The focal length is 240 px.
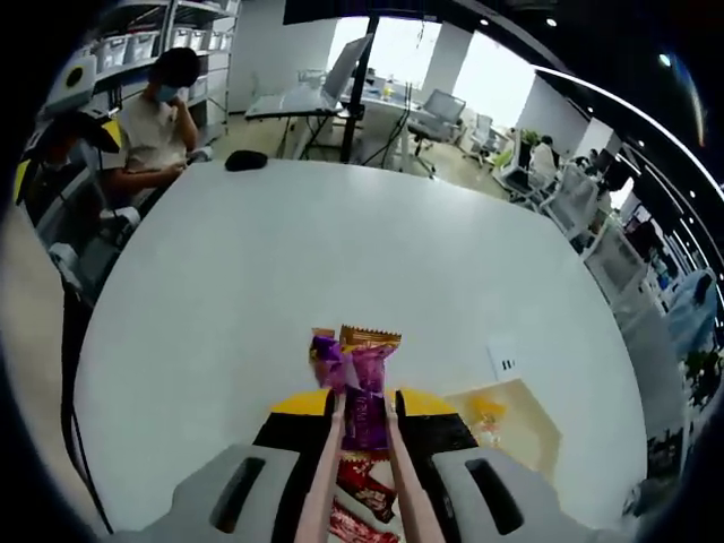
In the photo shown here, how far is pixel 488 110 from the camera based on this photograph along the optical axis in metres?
3.408

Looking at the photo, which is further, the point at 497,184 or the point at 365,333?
the point at 497,184

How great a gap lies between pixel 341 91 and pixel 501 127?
4.406m

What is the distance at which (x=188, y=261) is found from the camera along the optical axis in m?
0.264

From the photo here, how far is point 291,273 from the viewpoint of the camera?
0.293m

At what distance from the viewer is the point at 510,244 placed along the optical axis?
18.48 inches

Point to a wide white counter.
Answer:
[339, 260]

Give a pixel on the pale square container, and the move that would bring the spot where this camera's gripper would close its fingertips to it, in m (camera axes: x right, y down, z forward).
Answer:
(515,421), offset (0.162, 0.110, 0.074)

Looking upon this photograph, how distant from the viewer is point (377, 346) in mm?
142

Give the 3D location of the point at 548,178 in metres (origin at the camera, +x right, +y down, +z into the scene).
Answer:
(2.238, -1.250, 2.121)

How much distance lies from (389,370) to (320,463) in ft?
0.636

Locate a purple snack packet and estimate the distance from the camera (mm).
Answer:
(364,396), 119 mm

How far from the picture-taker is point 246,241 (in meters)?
0.310

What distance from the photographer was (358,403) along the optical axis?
11.5cm

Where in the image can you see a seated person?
(158, 113)

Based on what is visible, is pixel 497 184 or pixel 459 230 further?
pixel 497 184

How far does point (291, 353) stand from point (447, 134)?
257.4 centimetres

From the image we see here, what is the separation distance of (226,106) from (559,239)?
3.798 m

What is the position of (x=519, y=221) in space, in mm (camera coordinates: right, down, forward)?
(443, -169, 574)

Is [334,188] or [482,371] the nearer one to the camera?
[482,371]

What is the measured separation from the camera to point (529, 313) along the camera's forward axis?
0.343m
